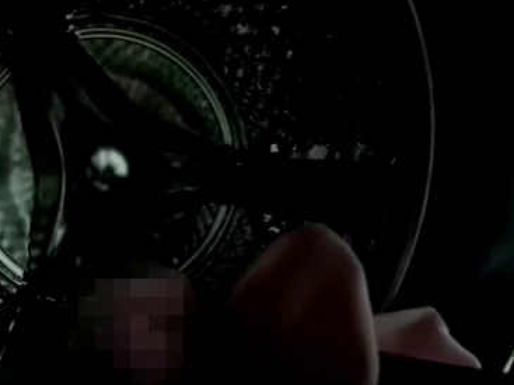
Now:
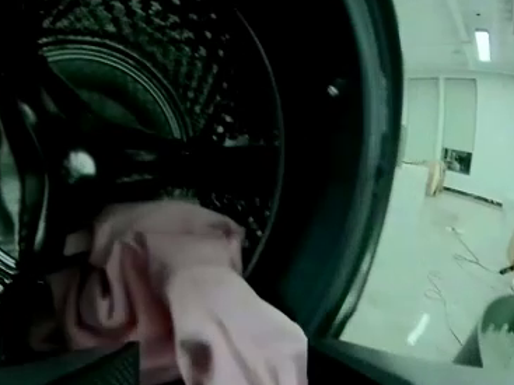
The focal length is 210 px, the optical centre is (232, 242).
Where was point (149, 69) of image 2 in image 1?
[200, 59]
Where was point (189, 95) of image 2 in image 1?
[248, 95]
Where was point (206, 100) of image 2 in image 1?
[269, 101]
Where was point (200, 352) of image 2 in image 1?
moved
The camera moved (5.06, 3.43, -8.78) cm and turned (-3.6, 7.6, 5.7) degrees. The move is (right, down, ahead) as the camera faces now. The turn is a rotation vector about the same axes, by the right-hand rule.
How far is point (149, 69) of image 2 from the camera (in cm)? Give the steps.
Match in image 1: (200, 59)
Lens distortion: too large to triangulate
Estimated depth ≈ 36.3 cm
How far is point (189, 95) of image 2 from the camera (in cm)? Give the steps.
Match in image 1: (248, 95)
Lens distortion: too large to triangulate
Estimated depth ≈ 38.2 cm
